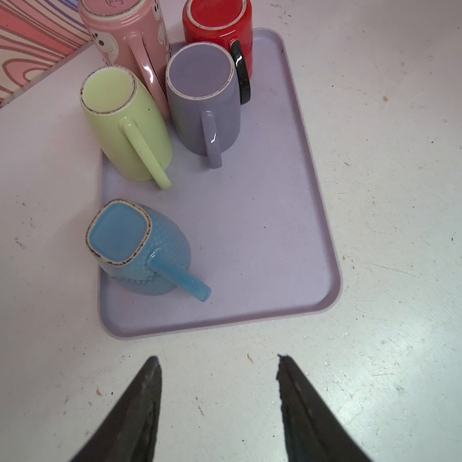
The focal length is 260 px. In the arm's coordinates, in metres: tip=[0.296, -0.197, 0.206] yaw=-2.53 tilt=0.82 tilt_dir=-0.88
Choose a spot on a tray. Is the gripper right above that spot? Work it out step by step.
Tray: pixel (268, 239)
Where the gripper would land: (231, 346)
Error right in the picture ≈ 0.045 m
Error up in the picture ≈ 0.108 m
Picture right, in the arm's axes = (cos(yaw), sin(yaw)) = (cos(-2.53), sin(-2.53)) = (-0.819, -0.574)
Picture up, in the arm's axes = (-sin(yaw), cos(yaw)) = (0.574, -0.819)
Move = error right · picture right + error up · picture up = 0.045 · (-0.819, -0.574) + 0.108 · (0.574, -0.819) = (0.025, -0.114) m
New position = tip + move = (0.296, -0.197) + (0.025, -0.114) = (0.321, -0.311) m
Length of the move = √(0.025² + (-0.114)²) = 0.117 m
Lined up (within 0.02 m)? 0.117 ≥ 0.02, so no
